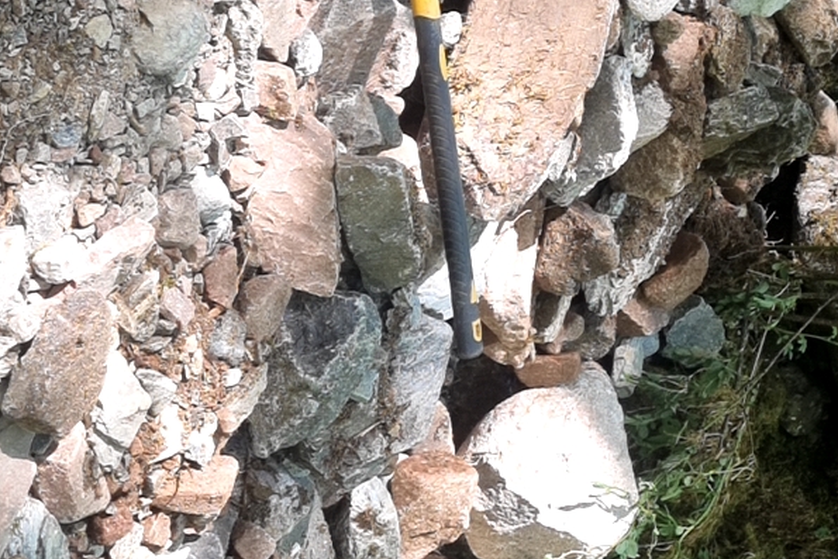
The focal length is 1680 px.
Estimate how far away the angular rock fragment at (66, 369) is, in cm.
189.4
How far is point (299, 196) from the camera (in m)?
2.240
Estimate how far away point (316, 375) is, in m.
2.293
